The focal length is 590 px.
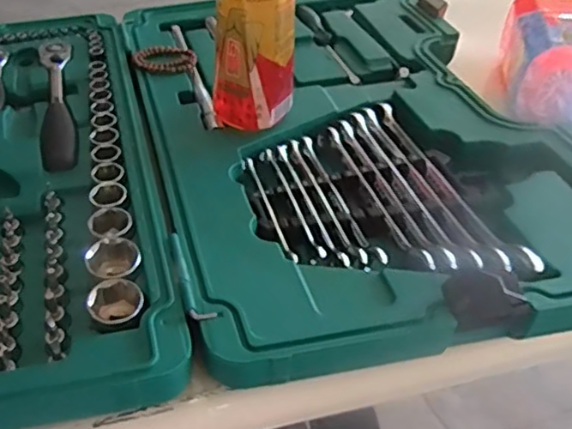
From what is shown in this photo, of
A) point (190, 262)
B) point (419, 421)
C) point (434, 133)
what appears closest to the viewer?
point (190, 262)

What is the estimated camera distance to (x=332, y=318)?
407 millimetres

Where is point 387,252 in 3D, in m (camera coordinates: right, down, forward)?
(0.072, 0.028, 0.468)

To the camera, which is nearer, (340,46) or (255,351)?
(255,351)

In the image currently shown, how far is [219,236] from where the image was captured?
46.0 centimetres

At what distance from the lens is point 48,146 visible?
0.52 m

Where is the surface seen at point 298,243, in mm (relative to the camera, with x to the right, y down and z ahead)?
(7, 22, 480)

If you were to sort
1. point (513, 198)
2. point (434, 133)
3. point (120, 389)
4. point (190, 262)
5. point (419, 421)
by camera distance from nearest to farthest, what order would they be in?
1. point (120, 389)
2. point (190, 262)
3. point (513, 198)
4. point (434, 133)
5. point (419, 421)

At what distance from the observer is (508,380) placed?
1.36 m

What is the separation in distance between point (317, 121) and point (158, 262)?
0.24 metres

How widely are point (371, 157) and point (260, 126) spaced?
0.342 feet

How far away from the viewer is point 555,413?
131.5cm

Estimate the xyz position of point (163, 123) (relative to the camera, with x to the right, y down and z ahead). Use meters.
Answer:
(-0.121, -0.090, 0.564)

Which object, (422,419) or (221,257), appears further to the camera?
(422,419)

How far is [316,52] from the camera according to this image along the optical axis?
0.70 metres

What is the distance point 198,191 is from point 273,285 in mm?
117

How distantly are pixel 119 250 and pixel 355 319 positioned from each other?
0.611 ft

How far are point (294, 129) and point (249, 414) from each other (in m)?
0.28

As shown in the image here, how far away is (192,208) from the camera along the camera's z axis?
47.8cm

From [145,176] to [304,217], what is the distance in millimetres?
139

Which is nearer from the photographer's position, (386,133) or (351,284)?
(351,284)

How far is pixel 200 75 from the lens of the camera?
2.116 ft

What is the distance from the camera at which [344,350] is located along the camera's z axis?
0.40m
